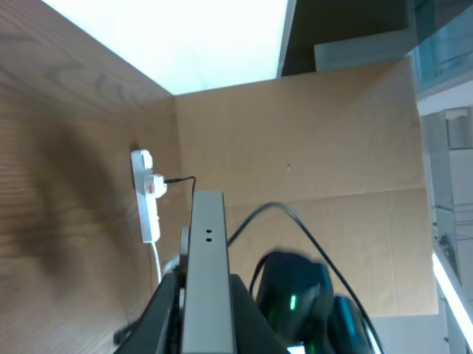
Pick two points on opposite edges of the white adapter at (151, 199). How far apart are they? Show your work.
Actual size ≈ 20.8 cm
Edge pixels: (145, 149), (157, 239)
Apparent size = sqrt((157 - 145)^2 + (239 - 149)^2) = 91 px
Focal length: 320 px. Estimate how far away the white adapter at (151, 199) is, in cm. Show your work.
Depth = focal length * actual size / apparent size = 320 * 20.8 / 91 = 73.1 cm
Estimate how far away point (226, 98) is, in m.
1.092
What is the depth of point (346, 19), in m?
0.915
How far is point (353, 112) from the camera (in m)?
1.018
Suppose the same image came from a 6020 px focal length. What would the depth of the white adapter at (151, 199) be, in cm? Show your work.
Depth = focal length * actual size / apparent size = 6020 * 20.8 / 91 = 1376.0 cm
